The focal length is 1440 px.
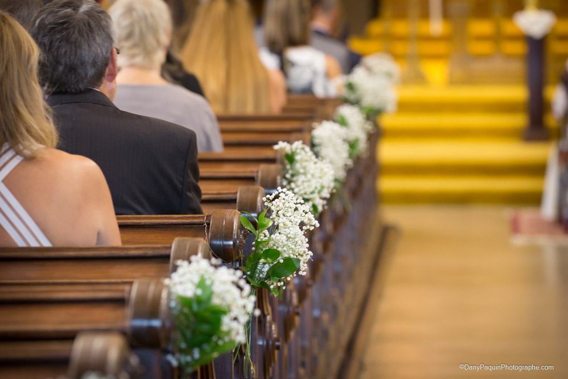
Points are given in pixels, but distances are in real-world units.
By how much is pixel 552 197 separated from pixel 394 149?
350 centimetres

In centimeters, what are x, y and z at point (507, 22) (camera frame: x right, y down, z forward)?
(346, -258, 2232)

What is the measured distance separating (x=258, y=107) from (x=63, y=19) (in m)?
4.64

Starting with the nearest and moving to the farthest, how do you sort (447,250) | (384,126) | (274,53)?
1. (274,53)
2. (447,250)
3. (384,126)

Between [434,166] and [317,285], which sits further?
[434,166]

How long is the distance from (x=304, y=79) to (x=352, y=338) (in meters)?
3.18

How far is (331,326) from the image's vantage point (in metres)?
7.59

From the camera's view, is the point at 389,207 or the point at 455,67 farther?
the point at 455,67

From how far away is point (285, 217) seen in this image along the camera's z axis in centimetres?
340

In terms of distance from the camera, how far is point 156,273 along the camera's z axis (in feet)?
9.06

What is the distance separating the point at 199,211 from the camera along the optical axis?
396 centimetres

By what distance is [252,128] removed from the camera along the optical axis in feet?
22.0

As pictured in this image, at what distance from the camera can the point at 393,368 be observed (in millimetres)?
7424

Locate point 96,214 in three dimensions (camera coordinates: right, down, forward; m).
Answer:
(-0.40, 0.05, 3.07)

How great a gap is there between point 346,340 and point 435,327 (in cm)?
84

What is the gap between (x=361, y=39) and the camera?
2217cm

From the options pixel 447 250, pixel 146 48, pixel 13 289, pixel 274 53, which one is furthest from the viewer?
pixel 447 250

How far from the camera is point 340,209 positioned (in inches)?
305

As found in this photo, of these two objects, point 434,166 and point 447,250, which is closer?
point 447,250

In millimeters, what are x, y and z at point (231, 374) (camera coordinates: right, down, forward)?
(-122, 429, 3355)

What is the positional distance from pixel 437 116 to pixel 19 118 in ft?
48.5

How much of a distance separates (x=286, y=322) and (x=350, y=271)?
451 cm

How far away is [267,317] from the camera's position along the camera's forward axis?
13.2 feet
